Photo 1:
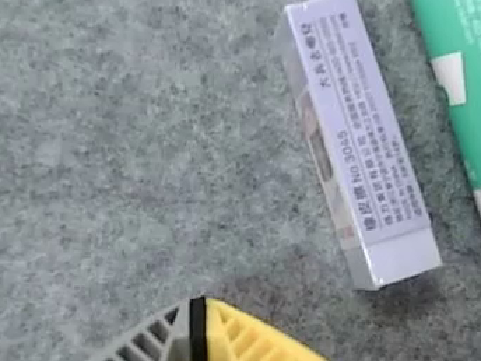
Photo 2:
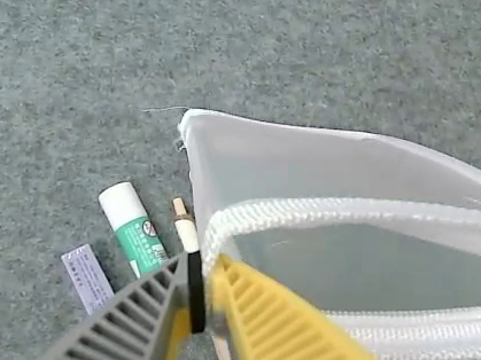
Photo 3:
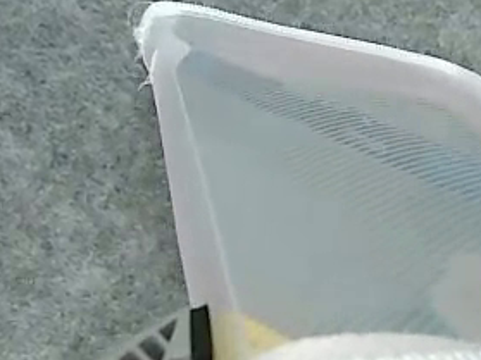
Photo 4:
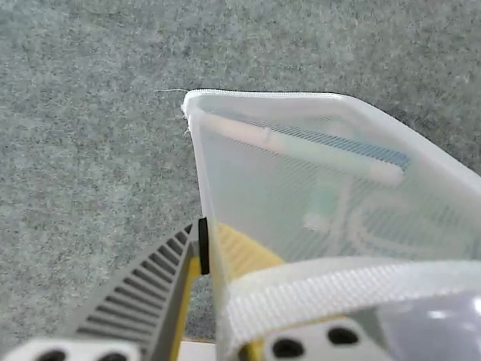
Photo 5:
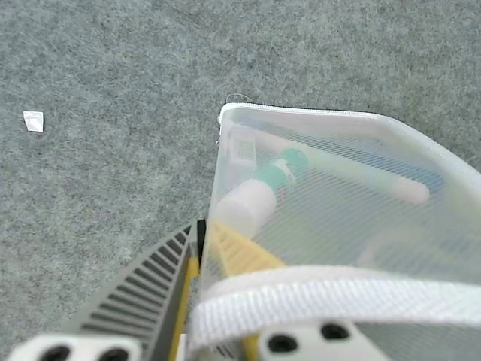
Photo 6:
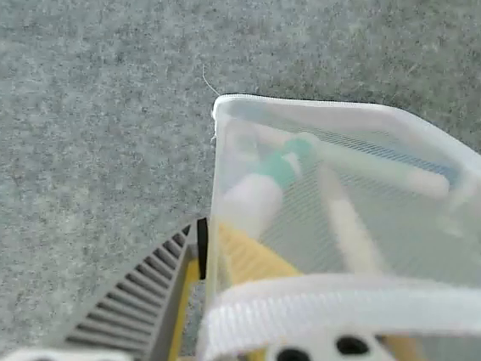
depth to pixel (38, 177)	24.0 centimetres.
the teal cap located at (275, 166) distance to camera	18.0 centimetres.
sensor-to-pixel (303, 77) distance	23.8 centimetres.
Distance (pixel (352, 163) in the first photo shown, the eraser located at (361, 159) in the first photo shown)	0.2 centimetres.
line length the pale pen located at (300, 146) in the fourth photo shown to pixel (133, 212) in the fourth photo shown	13.4 centimetres.
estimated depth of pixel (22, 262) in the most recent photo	25.2 centimetres.
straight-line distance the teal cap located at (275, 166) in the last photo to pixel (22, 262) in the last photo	18.4 centimetres.
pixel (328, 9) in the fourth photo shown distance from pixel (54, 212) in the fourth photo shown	25.0 centimetres.
